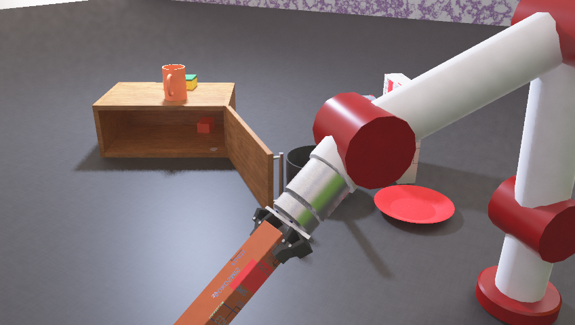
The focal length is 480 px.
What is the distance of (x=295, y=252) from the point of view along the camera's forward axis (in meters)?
0.625

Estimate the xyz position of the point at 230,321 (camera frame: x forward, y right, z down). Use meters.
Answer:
(0.632, -0.076, 0.211)

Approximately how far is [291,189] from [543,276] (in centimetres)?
49.5

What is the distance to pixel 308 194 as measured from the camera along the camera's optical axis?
2.108 ft

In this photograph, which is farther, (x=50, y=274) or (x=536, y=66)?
(x=50, y=274)

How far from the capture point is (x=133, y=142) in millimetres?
1558

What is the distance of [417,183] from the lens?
1.341 metres

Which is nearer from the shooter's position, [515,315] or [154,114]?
[515,315]

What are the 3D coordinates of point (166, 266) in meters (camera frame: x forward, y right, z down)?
(0.983, -0.250, 0.215)

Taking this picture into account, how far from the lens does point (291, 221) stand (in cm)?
64.4

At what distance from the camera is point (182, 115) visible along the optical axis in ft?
5.597

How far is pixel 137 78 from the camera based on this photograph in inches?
92.74

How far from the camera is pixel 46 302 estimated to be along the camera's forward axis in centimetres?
87.9

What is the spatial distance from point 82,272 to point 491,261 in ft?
2.785

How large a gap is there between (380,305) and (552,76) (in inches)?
19.08

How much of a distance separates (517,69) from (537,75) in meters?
0.043

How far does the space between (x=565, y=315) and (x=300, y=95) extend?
145.2 centimetres

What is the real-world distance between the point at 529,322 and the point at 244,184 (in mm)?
767

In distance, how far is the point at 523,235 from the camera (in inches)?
30.95

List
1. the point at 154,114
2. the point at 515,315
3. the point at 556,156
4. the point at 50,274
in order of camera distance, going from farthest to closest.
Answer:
the point at 154,114, the point at 50,274, the point at 515,315, the point at 556,156

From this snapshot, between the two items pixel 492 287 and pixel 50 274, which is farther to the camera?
pixel 50 274

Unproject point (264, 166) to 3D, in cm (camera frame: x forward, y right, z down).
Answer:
(113.6, -5.6, 0.9)

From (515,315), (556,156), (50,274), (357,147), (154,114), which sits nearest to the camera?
(357,147)
